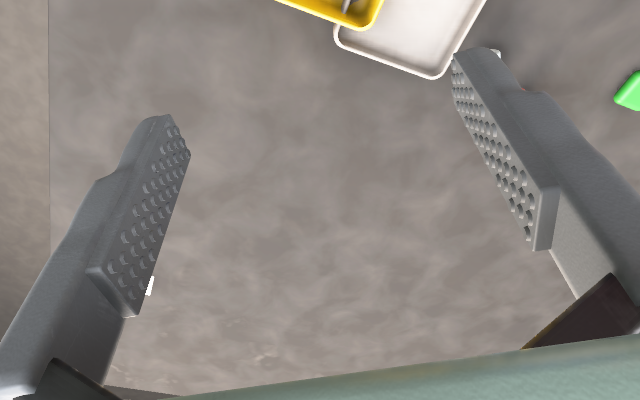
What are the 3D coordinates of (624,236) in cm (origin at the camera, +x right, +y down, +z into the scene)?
(4.4, 0.5, 6.5)

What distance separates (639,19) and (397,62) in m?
0.184

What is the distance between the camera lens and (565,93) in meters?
0.376

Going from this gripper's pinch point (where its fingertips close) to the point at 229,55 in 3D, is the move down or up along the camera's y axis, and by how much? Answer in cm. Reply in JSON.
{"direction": "up", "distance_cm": 8.4}

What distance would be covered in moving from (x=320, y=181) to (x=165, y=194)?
314mm

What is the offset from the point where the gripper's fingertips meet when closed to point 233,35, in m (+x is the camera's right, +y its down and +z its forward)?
(-0.062, -0.096, 0.205)

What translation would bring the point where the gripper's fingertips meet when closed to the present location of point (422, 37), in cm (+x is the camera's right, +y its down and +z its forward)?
(7.9, -9.4, 20.5)

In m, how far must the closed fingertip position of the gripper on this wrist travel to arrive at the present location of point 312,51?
0.231

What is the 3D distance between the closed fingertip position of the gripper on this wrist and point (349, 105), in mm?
252

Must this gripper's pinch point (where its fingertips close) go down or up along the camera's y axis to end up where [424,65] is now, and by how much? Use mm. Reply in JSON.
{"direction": "up", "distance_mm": 77}

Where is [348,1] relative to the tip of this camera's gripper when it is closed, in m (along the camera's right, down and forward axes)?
(0.021, -0.107, 0.173)

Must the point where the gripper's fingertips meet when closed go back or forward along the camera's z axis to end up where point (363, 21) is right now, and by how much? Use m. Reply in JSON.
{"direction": "forward", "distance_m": 0.174}

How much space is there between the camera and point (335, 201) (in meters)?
0.444

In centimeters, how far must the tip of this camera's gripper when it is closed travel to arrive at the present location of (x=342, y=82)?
24.2

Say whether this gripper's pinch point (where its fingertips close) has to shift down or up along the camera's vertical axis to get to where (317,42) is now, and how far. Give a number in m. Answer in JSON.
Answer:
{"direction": "up", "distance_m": 0.092}

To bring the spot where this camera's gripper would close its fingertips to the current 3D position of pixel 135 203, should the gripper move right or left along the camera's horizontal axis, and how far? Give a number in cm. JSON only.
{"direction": "left", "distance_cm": 4.0}

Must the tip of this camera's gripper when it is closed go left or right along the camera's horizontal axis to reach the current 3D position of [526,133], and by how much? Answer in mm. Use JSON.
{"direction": "right", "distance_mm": 42}

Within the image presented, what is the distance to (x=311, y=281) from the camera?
0.521 m

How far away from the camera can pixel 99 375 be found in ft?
0.279
